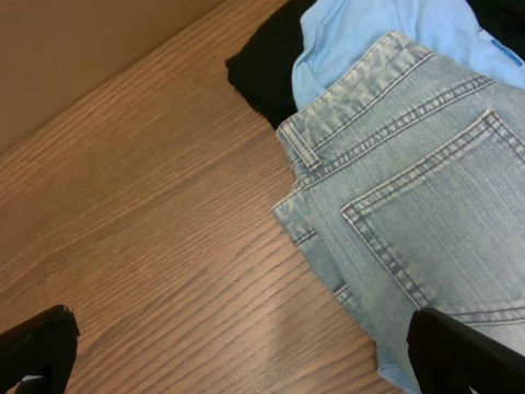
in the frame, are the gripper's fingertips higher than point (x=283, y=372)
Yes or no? Yes.
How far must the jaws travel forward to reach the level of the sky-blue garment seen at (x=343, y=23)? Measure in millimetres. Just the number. 278
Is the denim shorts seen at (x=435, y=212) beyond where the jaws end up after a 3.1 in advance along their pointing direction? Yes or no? Yes.
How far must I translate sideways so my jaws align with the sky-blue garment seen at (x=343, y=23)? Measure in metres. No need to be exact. right: 0.09
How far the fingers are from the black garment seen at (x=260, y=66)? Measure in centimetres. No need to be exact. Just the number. 29
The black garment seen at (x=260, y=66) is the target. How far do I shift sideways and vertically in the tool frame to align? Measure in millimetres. right: 16 / up: 43
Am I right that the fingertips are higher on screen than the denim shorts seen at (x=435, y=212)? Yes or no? No.
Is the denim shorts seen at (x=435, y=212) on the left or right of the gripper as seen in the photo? right
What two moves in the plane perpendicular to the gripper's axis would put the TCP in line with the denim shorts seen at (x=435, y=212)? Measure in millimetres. right: 139 / down: 46
